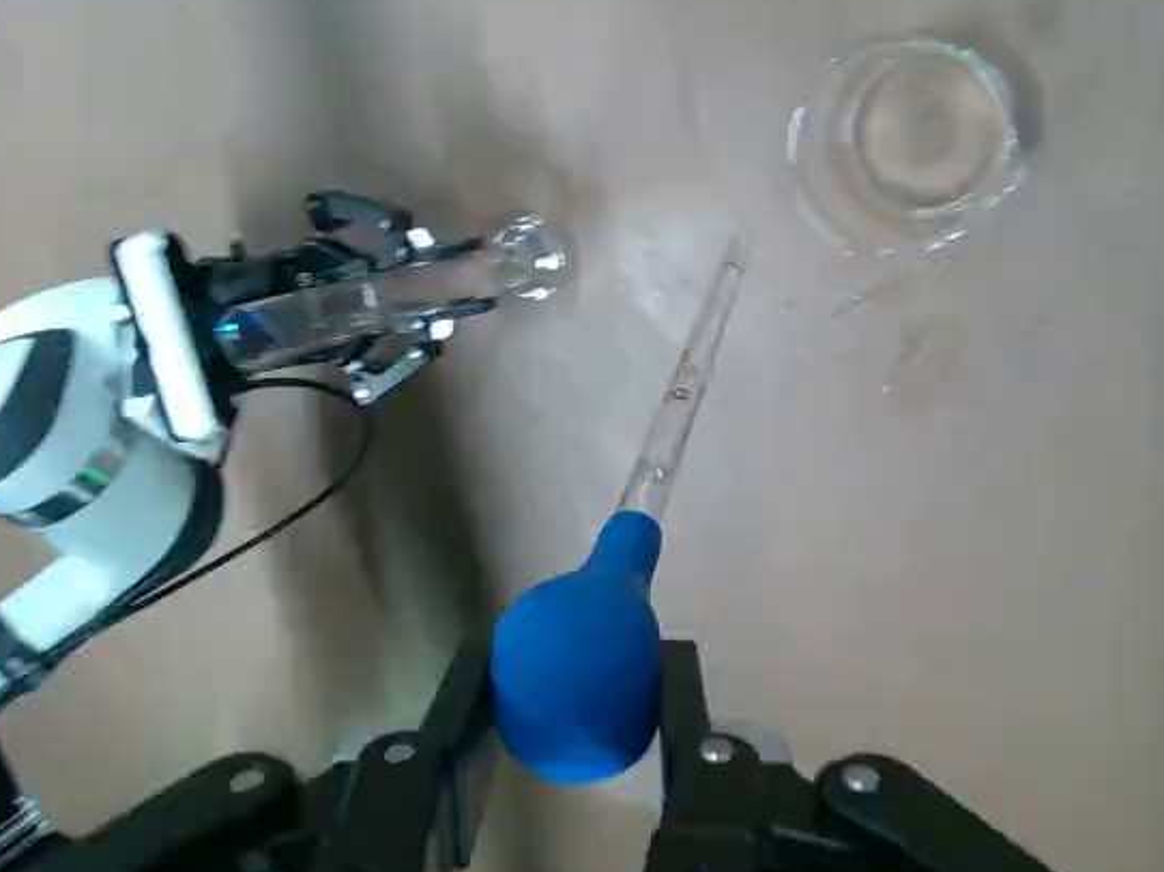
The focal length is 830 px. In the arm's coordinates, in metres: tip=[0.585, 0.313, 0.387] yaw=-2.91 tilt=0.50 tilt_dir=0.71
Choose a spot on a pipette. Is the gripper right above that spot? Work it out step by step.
Pipette: pixel (585, 664)
Where the gripper would land: (582, 677)
Offset right in the image ≈ 0.010 m
Offset up in the image ≈ 0.016 m
Image right, in the arm's axes = (cos(yaw), sin(yaw)) = (cos(-2.91), sin(-2.91)) = (-0.973, -0.230)
Image up, in the arm's axes = (-sin(yaw), cos(yaw)) = (0.230, -0.973)
Move = offset right × image right + offset up × image up = 0.010 × (-0.973, -0.230) + 0.016 × (0.230, -0.973) = (-0.006, -0.018) m
Goal = tip + move = (0.585, 0.313) + (-0.006, -0.018) = (0.579, 0.295) m
Distance to move = √((-0.006)² + (-0.018)²) = 0.019 m
Lined up (within 0.02 m)? 0.019 < 0.02, so yes
